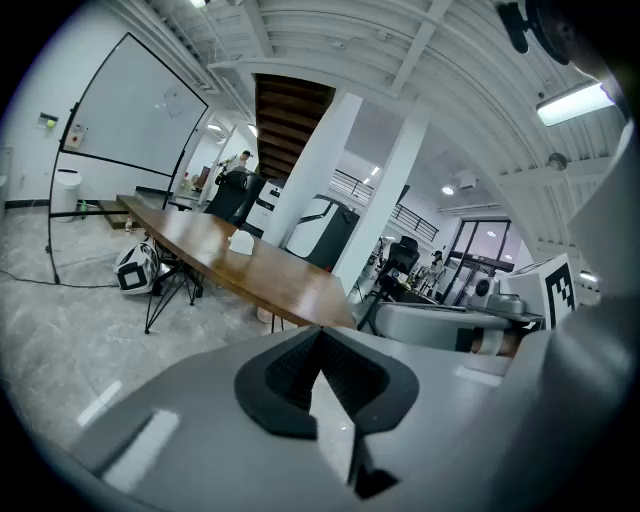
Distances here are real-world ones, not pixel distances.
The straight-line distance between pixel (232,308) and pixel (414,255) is 2.36m.
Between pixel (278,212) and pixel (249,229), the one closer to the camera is pixel (278,212).
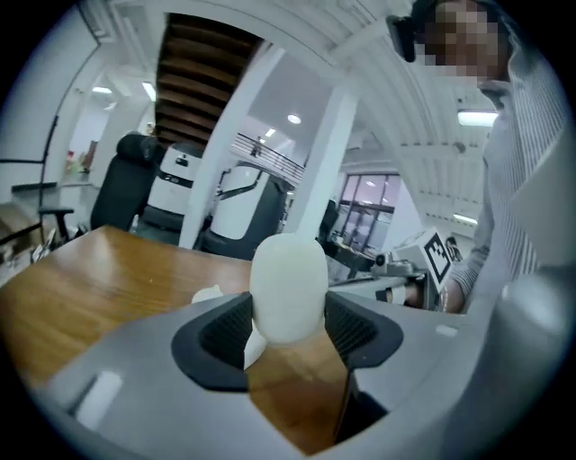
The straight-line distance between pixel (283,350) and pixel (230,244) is 1.24m.
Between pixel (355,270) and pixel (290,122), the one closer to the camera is pixel (355,270).
